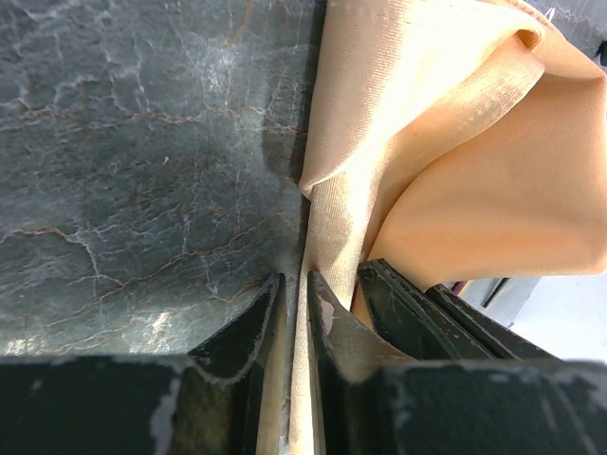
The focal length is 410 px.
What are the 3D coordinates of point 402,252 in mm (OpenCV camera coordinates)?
(37, 10, 155)

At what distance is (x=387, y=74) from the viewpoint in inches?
4.23

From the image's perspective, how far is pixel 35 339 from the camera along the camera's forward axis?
0.308 feet

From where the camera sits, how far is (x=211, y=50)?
89 millimetres

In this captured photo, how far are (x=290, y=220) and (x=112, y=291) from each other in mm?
60

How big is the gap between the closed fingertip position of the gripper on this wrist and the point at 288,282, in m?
0.008

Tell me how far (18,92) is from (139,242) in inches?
1.67

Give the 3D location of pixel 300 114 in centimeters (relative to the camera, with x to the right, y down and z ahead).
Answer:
(-0.1, -3.2, 11.7)

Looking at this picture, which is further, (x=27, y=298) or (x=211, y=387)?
(x=27, y=298)

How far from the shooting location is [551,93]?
5.73 inches

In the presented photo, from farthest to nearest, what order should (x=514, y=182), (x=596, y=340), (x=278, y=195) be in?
1. (x=596, y=340)
2. (x=514, y=182)
3. (x=278, y=195)

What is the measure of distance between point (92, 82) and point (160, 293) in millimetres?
59

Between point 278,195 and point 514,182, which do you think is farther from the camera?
point 514,182

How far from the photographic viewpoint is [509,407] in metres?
0.031

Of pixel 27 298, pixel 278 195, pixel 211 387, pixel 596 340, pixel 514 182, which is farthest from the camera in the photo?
pixel 596 340

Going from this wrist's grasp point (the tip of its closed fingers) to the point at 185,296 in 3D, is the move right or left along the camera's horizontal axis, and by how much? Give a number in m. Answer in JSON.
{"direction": "left", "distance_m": 0.032}

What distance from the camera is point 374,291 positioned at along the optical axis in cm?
15.7

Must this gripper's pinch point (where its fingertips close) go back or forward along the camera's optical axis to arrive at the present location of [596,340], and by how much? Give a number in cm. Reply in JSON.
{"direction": "forward", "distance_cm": 55.2}

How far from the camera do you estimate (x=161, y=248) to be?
10.7 cm

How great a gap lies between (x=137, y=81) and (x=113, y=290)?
0.052 m

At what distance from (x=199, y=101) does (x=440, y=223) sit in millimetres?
100

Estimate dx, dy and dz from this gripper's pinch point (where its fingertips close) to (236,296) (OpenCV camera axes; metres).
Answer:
(-0.019, 0.004, -0.010)

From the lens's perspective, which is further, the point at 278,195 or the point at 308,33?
the point at 278,195

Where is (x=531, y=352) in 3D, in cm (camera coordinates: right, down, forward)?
(7.1, 3.9, 12.7)

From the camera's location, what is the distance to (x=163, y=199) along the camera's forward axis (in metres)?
0.099

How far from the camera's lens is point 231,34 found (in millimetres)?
90

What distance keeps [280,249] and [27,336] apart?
0.076 meters
